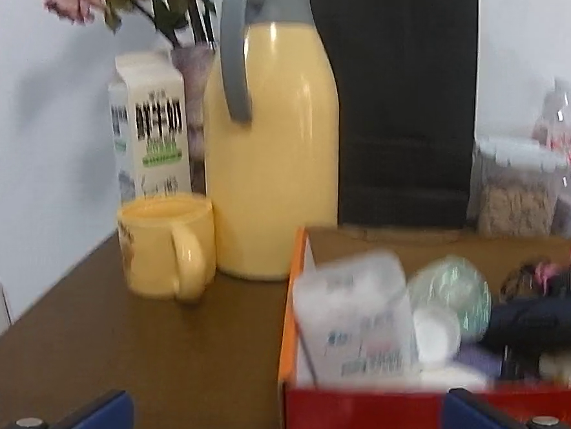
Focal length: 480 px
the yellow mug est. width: 9 centimeters
